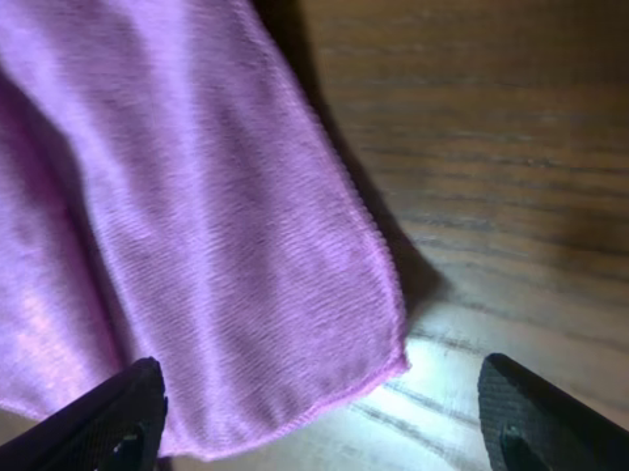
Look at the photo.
### In this picture, how far from the camera is the spot at pixel <353, 289>? [centimetres]
13.4 cm from the camera.

### Tell me how far into the scene the spot at pixel <4, 321> sits, measured from the camera. [centimetres]
I'd estimate 19.4 cm.

### Are the camera and the spot at pixel <216, 385> more than 38 cm apart? Write 1 for yes and 0 for no.
0

### Depth to the spot at pixel <621, 67>, please. [centimetres]
I'd say 9.1 cm.

